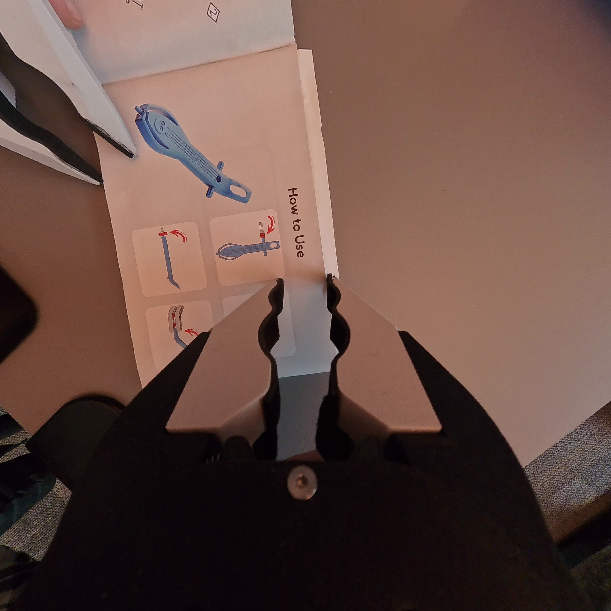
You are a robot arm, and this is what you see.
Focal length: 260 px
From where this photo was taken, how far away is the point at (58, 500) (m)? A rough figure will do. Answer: 0.98 m
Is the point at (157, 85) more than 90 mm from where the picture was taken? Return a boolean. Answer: True
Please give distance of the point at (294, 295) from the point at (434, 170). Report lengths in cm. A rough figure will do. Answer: 11 cm
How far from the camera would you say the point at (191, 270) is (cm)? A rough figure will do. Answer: 16 cm
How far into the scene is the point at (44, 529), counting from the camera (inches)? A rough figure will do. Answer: 39 in
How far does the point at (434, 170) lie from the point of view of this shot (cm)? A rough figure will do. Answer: 15 cm
